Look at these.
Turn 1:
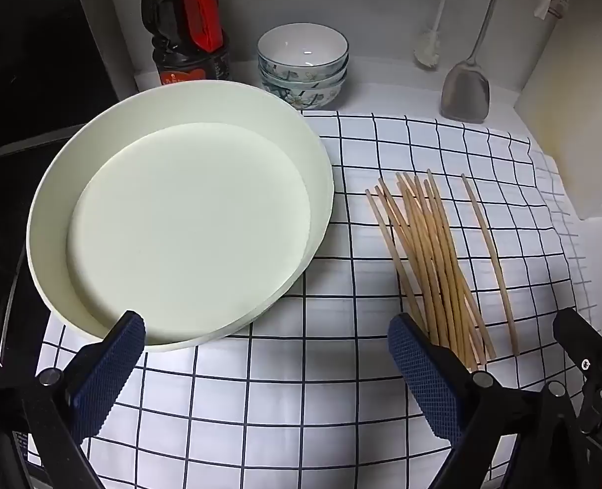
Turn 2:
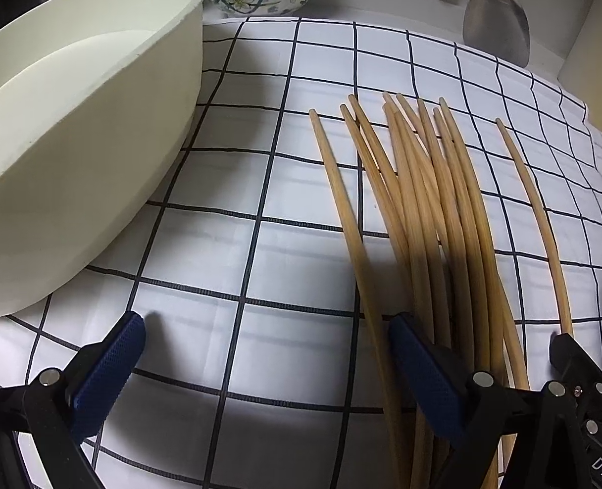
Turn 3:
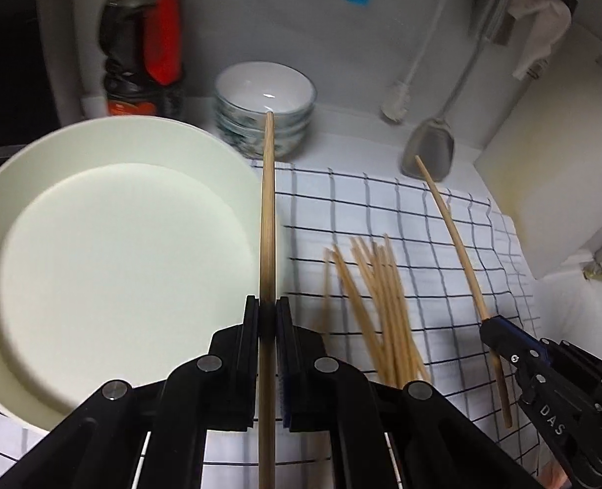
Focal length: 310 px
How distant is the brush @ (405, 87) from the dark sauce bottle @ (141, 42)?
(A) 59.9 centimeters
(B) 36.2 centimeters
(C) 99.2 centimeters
(B) 36.2 centimeters
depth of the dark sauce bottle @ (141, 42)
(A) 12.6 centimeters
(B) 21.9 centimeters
(B) 21.9 centimeters
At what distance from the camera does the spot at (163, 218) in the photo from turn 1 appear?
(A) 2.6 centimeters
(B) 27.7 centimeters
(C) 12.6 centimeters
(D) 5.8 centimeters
(B) 27.7 centimeters
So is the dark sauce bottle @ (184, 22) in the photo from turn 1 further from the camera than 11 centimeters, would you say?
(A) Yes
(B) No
(A) Yes
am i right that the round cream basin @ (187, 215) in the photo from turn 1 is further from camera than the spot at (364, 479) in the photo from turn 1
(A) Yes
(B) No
(A) Yes
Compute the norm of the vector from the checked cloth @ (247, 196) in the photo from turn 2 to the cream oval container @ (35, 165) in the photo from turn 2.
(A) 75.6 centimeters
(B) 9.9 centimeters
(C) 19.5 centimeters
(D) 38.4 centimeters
(B) 9.9 centimeters
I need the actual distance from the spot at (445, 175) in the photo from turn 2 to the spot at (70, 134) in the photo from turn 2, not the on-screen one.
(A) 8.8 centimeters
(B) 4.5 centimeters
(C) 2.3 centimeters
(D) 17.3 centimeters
(D) 17.3 centimeters
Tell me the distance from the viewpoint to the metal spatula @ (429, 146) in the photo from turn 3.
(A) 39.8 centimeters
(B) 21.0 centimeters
(A) 39.8 centimeters
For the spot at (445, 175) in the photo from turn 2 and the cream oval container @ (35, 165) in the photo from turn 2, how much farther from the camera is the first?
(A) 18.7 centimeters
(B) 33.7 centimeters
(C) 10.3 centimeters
(C) 10.3 centimeters
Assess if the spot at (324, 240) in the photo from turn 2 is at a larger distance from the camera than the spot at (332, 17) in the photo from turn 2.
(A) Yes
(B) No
(B) No
